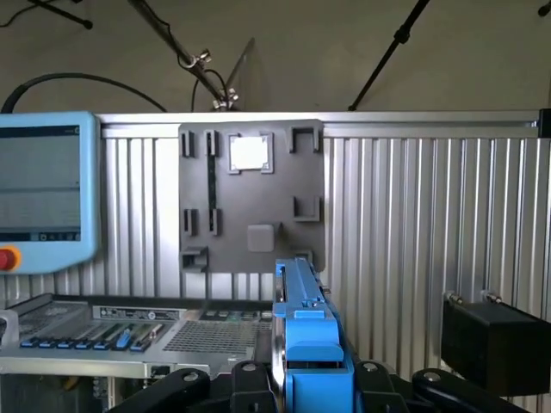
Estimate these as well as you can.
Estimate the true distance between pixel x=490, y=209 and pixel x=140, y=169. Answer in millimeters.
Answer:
~504 millimeters
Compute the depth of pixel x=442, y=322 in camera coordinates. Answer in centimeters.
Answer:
~48.0 centimeters
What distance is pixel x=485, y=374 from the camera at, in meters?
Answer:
~0.382 meters
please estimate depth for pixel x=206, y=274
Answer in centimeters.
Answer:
~50.1 centimeters
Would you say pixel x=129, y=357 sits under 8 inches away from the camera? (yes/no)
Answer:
No
